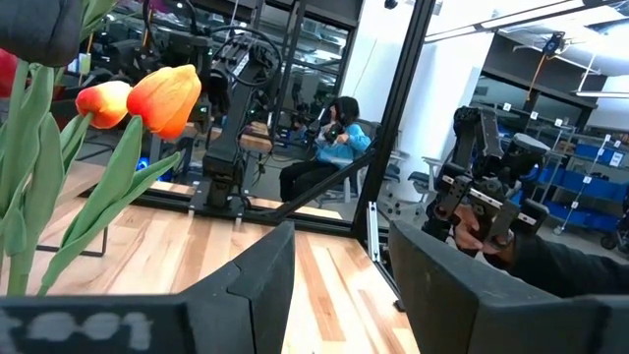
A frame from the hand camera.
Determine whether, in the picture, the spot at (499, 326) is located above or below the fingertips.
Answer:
Below.
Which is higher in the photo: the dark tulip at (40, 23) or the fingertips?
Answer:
The dark tulip at (40, 23).
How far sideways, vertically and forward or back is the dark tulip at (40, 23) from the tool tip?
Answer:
Left 0.148 meters, up 0.075 meters, forward 0.077 meters.
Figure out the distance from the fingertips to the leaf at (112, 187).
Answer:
About 0.151 meters.
